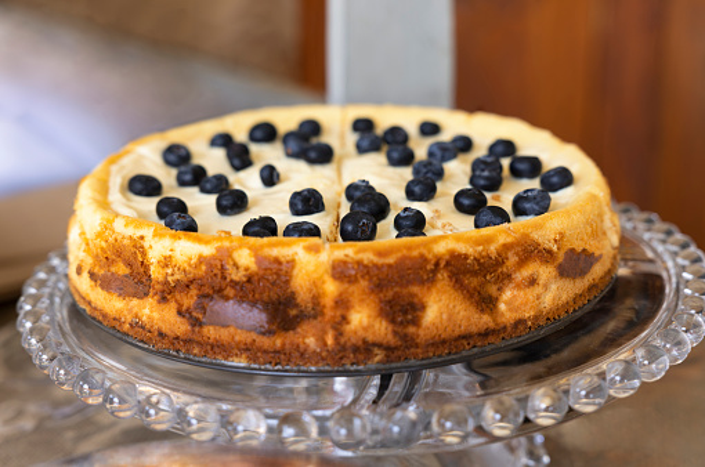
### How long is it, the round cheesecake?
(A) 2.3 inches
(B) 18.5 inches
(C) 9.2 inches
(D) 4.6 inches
(C) 9.2 inches

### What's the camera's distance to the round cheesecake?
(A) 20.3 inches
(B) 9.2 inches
(A) 20.3 inches

